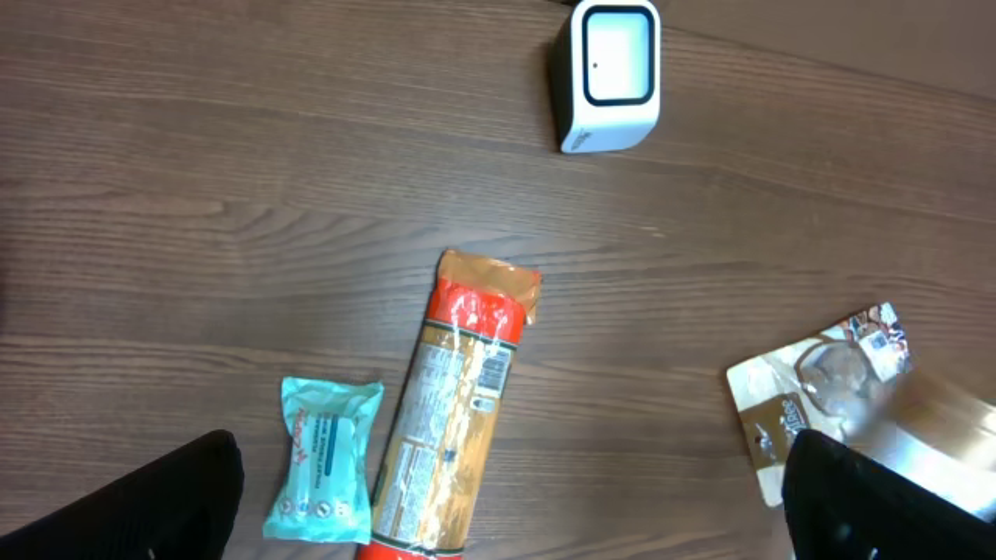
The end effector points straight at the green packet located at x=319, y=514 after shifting 14.5 cm to the left and 27.2 cm down.
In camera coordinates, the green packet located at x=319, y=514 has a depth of 40.2 cm.
